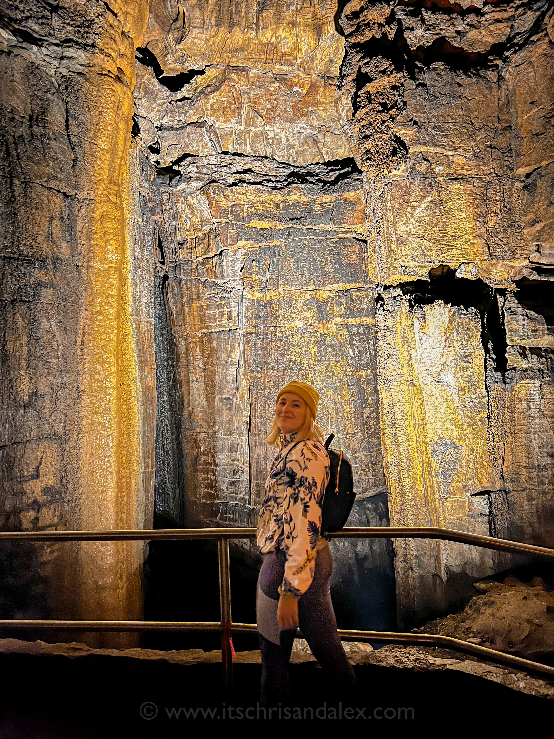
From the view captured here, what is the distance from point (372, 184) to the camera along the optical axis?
15.9ft

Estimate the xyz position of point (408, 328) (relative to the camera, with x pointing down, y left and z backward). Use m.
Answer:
(-0.38, -1.24, -4.80)

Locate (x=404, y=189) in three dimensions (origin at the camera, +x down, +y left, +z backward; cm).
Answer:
(-166, -118, -472)

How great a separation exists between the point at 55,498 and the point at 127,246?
2505 mm

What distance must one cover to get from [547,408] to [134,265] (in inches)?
167

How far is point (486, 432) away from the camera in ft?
15.3

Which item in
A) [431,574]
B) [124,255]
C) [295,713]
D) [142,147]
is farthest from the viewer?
[142,147]

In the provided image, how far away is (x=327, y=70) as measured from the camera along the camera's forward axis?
5.48 metres

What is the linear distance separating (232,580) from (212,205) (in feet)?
15.3

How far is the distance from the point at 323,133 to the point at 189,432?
158 inches

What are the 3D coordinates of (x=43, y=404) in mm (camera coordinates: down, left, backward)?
(238, 1595, -3475)

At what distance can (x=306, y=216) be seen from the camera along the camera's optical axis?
6.39 meters

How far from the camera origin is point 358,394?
629 cm

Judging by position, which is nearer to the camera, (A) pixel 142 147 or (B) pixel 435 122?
(B) pixel 435 122

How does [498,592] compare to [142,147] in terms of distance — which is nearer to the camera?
[498,592]

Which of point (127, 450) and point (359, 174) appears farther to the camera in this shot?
point (359, 174)

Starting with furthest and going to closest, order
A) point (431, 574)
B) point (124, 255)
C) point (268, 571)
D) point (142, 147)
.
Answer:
1. point (142, 147)
2. point (431, 574)
3. point (124, 255)
4. point (268, 571)

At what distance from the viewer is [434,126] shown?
463cm

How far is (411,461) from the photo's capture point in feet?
15.8

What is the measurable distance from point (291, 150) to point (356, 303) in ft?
6.73

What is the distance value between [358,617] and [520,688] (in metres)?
4.07

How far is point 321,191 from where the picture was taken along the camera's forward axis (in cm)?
637

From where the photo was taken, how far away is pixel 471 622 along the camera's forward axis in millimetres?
4109
